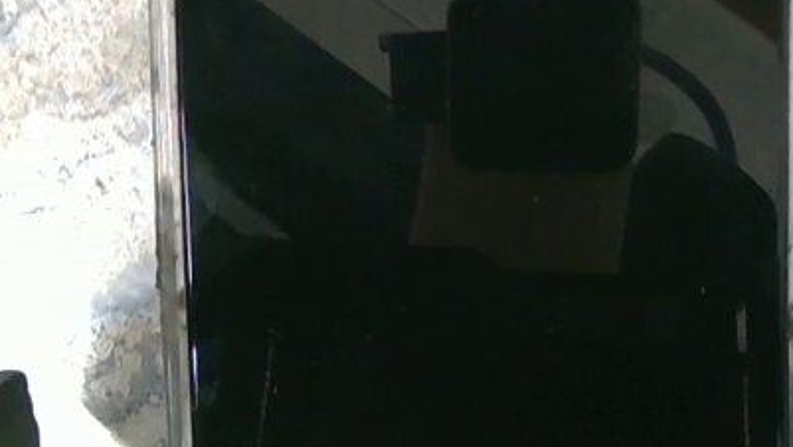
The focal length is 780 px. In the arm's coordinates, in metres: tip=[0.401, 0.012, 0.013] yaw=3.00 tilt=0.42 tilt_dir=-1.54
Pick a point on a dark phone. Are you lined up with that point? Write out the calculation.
Dark phone: pixel (489, 149)
Where the gripper would land: (413, 412)
Gap right in the picture ≈ 0.008 m
Gap up in the picture ≈ 0.034 m
Picture right, in the arm's axes = (cos(yaw), sin(yaw)) = (cos(3.00), sin(3.00)) = (-0.990, 0.141)
Picture up, in the arm's axes = (-sin(yaw), cos(yaw)) = (-0.141, -0.990)
Move = gap right · picture right + gap up · picture up = 0.008 · (-0.990, 0.141) + 0.034 · (-0.141, -0.990) = (-0.013, -0.033) m
Goal = tip + move = (0.401, 0.012) + (-0.013, -0.033) = (0.388, -0.021) m
Distance to move = √((-0.013)² + (-0.033)²) = 0.035 m
Lined up (within 0.02 m)? 0.035 ≥ 0.02, so no
